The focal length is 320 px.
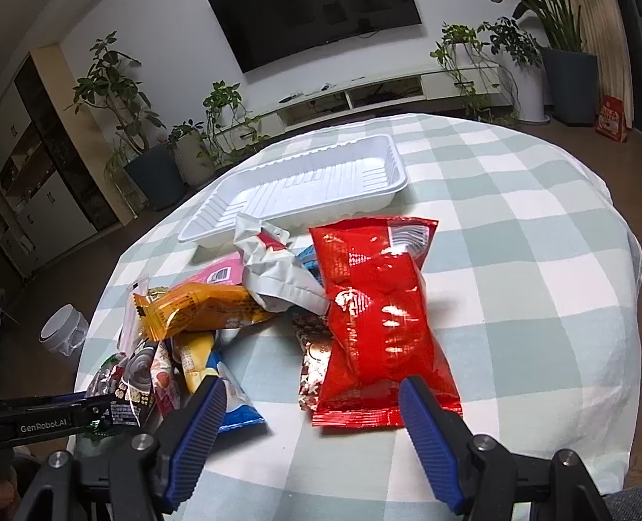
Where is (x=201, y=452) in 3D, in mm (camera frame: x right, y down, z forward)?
(-34, 54, 73)

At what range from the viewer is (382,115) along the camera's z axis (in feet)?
6.494

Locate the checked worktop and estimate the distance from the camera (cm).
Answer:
[490, 261], 21.3 cm

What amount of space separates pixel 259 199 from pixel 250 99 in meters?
2.133

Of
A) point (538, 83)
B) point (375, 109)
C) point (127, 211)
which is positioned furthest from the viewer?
point (127, 211)

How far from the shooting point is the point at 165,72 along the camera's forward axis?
6.788 feet

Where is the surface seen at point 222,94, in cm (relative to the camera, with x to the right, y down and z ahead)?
(-71.1, -126.0, 205.0)

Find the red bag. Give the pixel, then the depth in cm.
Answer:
(377, 318), 14.5 cm

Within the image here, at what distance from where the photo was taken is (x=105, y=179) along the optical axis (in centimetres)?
266.9

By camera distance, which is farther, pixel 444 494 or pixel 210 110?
pixel 210 110

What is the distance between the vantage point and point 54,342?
81.3 centimetres

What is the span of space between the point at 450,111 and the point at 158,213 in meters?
2.503

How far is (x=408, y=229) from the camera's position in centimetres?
16.4

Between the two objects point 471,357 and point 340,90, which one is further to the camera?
point 340,90

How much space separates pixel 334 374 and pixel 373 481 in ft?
0.190

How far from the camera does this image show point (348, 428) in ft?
0.461

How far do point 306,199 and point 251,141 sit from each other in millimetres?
2011

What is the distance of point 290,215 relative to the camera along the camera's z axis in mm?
313

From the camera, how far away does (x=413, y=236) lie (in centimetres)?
16.0
